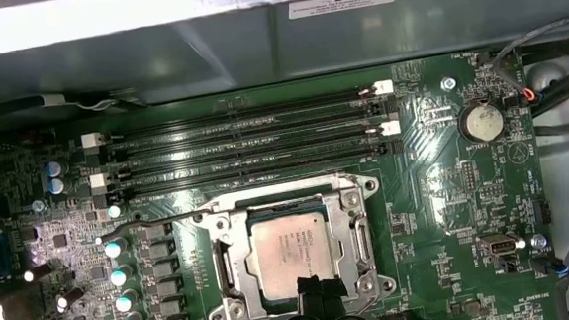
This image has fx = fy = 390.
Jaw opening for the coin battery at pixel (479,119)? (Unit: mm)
roughly 24 mm

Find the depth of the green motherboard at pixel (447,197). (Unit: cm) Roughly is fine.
roughly 22 cm

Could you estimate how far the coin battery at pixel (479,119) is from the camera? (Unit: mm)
roughly 211 mm

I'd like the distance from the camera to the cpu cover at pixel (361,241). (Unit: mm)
roughly 208 mm

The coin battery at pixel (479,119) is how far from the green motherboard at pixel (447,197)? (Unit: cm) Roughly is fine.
roughly 5 cm

